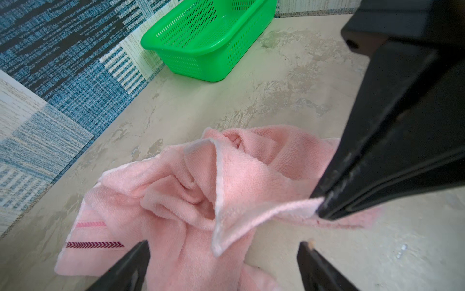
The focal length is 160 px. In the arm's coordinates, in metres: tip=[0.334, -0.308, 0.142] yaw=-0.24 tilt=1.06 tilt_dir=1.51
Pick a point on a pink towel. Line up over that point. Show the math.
Pink towel: at (199, 224)
Spot straight below the gripper: (253, 243)
Error right in the picture ≈ -0.052 m
Error up in the picture ≈ 0.016 m
Picture right, in the arm's axes = (cos(yaw), sin(yaw)) = (cos(-0.24), sin(-0.24)) = (0.971, -0.238)
Picture up, in the arm's axes = (-sin(yaw), cos(yaw)) = (0.238, 0.971)
Move = error right × picture right + error up × picture up = -0.052 × (0.971, -0.238) + 0.016 × (0.238, 0.971) = (-0.047, 0.028) m
Goal = tip + move = (0.334, -0.308) + (-0.047, 0.028) = (0.287, -0.280) m
Distance to move = √((-0.047)² + 0.028²) = 0.055 m
Already lined up (within 0.02 m)? 0.055 ≥ 0.02, so no
